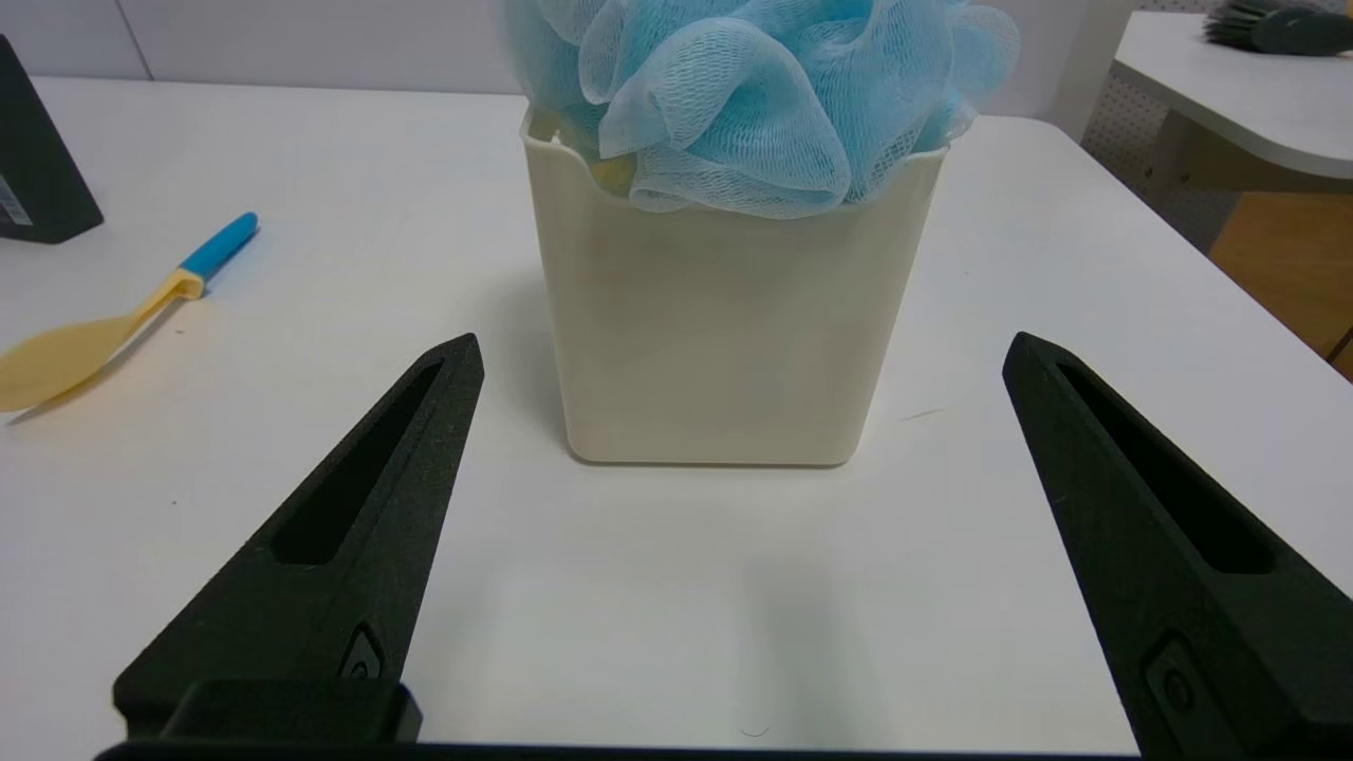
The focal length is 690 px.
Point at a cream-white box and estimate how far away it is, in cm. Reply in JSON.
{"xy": [730, 327], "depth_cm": 21.1}
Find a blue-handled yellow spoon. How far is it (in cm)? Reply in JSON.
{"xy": [117, 316], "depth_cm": 33.0}
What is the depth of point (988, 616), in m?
0.21
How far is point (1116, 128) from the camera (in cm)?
87.9
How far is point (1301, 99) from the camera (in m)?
0.68
